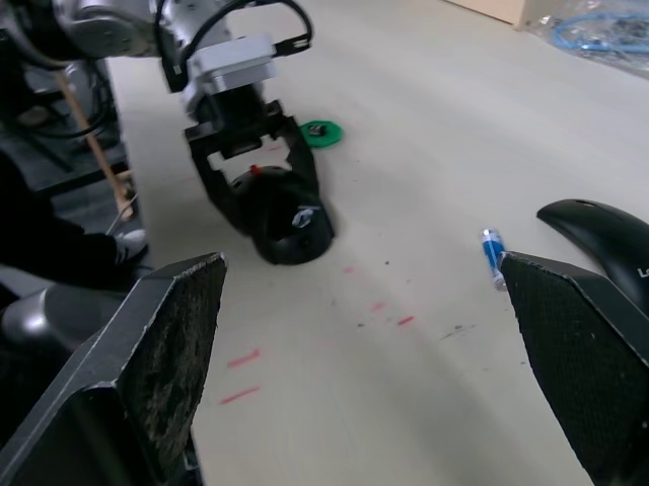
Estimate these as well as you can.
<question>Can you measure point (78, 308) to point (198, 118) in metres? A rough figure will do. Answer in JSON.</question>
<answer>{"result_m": 0.25}</answer>
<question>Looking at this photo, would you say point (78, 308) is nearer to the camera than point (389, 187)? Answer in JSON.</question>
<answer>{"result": false}</answer>
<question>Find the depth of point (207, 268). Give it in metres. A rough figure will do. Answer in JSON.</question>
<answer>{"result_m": 0.09}</answer>
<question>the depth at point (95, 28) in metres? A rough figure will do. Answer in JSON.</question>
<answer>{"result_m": 0.30}</answer>
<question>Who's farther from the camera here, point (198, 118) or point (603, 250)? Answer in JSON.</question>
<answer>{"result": "point (198, 118)"}</answer>
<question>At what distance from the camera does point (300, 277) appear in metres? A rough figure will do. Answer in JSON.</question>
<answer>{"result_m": 0.27}</answer>
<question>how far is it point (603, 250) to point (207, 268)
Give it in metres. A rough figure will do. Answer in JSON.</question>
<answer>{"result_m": 0.27}</answer>
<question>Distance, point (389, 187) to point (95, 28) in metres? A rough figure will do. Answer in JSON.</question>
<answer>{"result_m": 0.26}</answer>
